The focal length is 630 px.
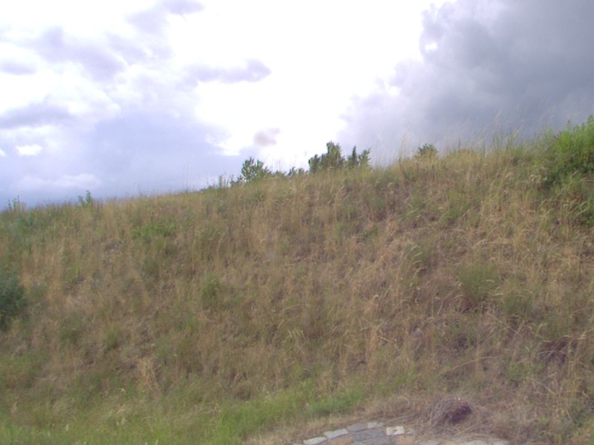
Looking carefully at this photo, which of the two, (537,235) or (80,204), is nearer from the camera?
(537,235)

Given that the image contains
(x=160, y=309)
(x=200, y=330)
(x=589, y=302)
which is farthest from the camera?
(x=160, y=309)

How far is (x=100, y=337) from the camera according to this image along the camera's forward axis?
10.8m

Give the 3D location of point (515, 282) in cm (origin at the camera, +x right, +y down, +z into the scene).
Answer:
(266, 70, 732)

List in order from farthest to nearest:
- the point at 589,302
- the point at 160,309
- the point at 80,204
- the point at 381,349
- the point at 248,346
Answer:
the point at 80,204
the point at 160,309
the point at 248,346
the point at 381,349
the point at 589,302

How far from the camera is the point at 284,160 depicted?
1384 centimetres

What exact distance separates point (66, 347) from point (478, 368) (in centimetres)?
728

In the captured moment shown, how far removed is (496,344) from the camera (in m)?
6.42

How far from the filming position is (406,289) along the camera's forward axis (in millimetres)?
7982

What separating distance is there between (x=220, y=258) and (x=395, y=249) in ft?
11.3

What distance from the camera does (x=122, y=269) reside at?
44.0 ft

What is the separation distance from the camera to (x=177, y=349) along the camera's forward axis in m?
9.00

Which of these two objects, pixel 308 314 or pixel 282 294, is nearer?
pixel 308 314

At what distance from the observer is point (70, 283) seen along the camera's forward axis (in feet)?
46.1

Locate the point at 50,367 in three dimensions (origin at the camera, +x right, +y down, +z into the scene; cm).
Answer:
(-379, 221, 1067)

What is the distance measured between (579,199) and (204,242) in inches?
274

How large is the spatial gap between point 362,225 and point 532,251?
3.28 metres

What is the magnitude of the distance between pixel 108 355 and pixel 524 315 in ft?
21.2

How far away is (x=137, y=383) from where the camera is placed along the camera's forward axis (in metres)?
9.06

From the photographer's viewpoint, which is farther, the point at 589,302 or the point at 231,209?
the point at 231,209

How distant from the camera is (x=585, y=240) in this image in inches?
292

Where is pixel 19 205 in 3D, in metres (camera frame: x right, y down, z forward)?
(-8.71, -0.46, 22.35)

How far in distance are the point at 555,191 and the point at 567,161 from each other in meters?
0.54
